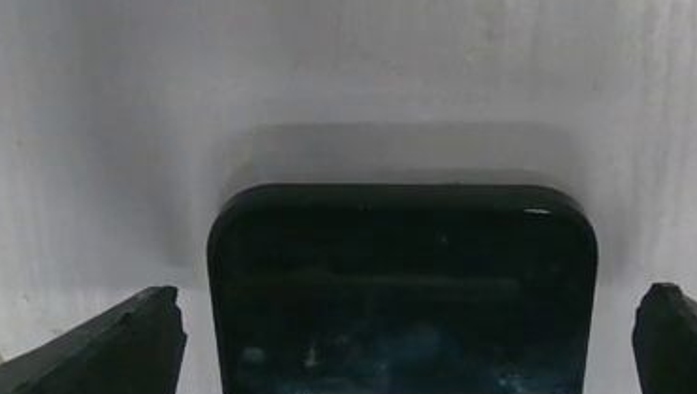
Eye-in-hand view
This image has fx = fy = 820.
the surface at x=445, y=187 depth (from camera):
15.0 centimeters
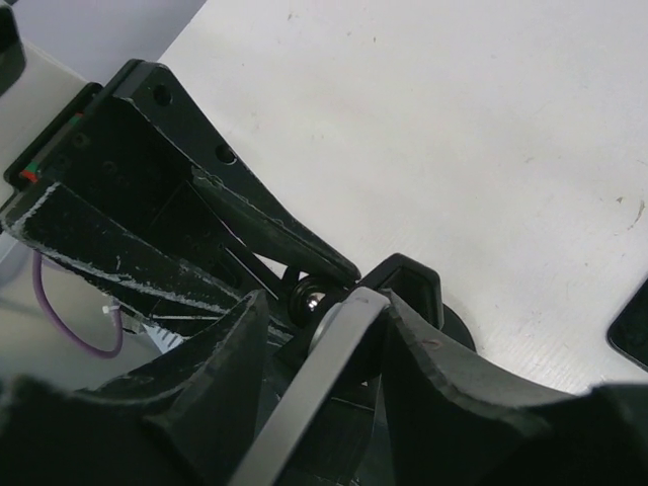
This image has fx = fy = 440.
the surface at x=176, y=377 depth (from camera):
7.6 centimeters
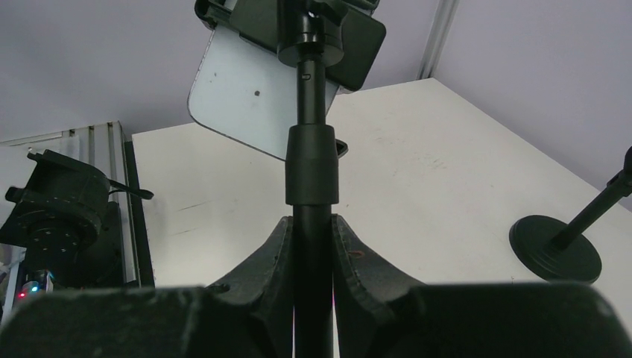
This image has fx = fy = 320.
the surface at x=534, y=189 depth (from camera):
54.0 centimeters
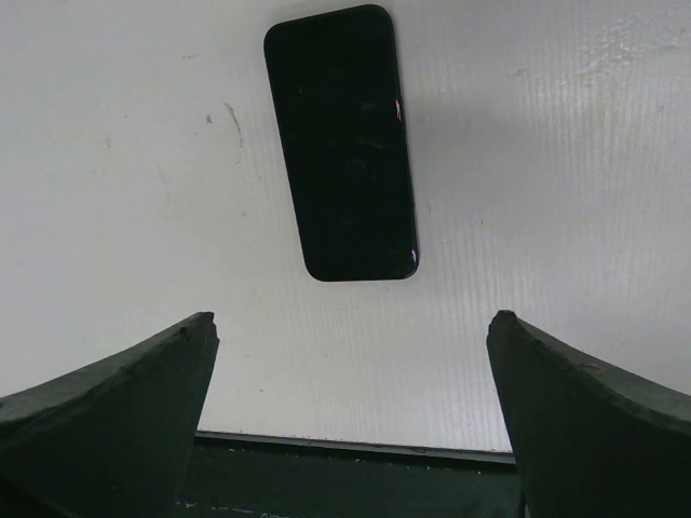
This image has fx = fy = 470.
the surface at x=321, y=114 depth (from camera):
26.0 centimeters
